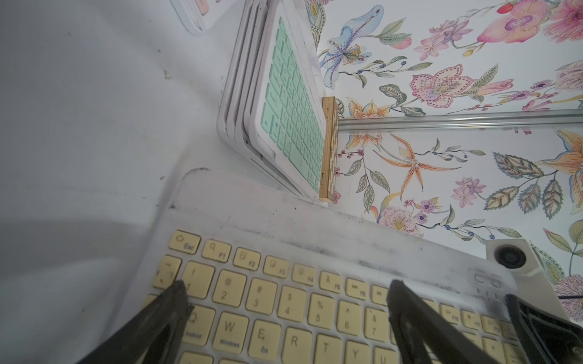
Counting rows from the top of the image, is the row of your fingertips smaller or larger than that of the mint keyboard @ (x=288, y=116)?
larger
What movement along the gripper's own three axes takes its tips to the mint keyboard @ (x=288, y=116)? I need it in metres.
0.001 meters to the left, then 0.047 meters up, then 0.146 meters forward
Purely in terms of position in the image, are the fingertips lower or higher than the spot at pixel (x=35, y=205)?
lower
